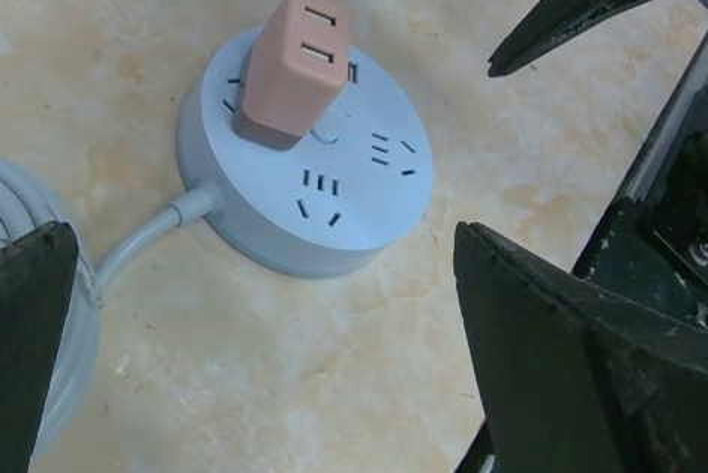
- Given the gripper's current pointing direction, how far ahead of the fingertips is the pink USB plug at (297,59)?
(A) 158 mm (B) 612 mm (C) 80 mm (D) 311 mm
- C
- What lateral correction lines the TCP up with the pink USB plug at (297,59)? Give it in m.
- Right: 0.011 m
